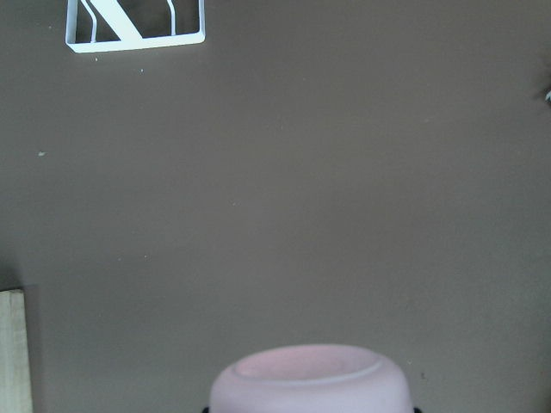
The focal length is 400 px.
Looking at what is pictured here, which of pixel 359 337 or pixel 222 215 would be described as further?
pixel 222 215

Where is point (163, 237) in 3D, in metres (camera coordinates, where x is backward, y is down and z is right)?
(-0.355, 0.029, -0.101)

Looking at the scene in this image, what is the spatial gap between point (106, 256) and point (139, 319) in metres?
0.064

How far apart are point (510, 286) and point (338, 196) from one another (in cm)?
15.9

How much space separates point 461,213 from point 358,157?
100mm

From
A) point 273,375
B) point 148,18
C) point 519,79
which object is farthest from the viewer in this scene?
point 148,18

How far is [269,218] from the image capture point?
350mm

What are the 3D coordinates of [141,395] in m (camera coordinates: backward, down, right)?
(-0.335, 0.161, -0.114)

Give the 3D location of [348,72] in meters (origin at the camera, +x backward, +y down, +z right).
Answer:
(-0.365, -0.122, 0.066)

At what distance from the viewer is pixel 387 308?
1.089 feet

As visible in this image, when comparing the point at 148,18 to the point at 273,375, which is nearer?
the point at 273,375

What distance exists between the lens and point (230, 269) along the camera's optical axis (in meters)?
0.346

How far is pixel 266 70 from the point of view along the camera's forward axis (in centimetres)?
37.1

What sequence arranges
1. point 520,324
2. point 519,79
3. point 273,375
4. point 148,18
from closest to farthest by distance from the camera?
1. point 273,375
2. point 520,324
3. point 519,79
4. point 148,18

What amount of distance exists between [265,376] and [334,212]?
26.2 cm

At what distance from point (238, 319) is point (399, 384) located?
0.485ft

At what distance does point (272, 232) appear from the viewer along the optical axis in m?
0.348

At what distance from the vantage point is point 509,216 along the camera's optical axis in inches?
13.21

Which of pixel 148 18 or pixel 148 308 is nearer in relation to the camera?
pixel 148 308

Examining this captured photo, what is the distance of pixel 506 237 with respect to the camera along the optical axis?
0.333 m

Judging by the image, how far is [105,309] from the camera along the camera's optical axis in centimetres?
34.9

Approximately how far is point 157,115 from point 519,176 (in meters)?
0.326

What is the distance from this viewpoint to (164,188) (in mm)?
362
